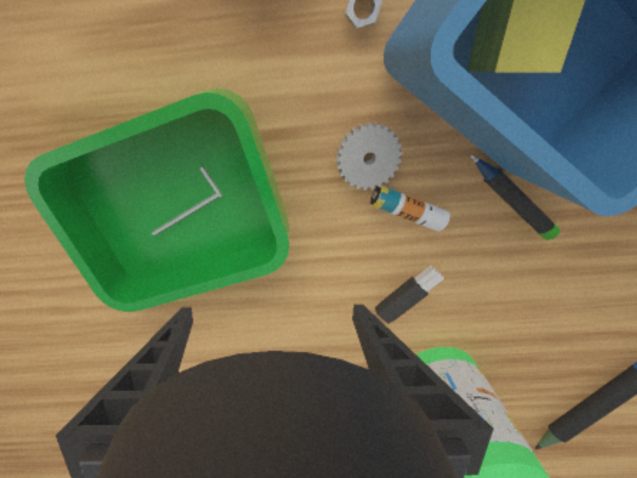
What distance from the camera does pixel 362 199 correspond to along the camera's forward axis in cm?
25.2

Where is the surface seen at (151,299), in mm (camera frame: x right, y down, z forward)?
(-113, 41, 228)

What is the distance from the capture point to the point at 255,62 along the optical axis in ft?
0.696

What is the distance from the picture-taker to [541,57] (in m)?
0.196

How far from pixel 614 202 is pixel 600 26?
0.103 meters

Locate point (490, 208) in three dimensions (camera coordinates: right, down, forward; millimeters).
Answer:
(112, -19, 264)

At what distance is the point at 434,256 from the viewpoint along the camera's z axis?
0.904ft

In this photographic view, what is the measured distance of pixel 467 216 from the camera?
0.265 metres

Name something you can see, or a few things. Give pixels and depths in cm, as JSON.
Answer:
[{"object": "battery", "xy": [410, 208], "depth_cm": 24.3}, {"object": "bin", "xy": [616, 67], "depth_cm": 23.2}, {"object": "pen", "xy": [517, 199], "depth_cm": 25.1}, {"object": "hex key", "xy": [196, 206], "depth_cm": 23.6}, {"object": "nut", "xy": [374, 6], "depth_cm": 20.2}, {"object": "plug", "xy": [408, 295], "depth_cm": 27.2}]

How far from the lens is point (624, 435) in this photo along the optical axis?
378 millimetres

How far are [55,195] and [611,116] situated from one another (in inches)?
12.29

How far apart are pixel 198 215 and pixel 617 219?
0.928ft

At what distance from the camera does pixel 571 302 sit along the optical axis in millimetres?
303

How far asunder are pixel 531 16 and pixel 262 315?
234 mm

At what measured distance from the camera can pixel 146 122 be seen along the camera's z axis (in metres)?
0.185
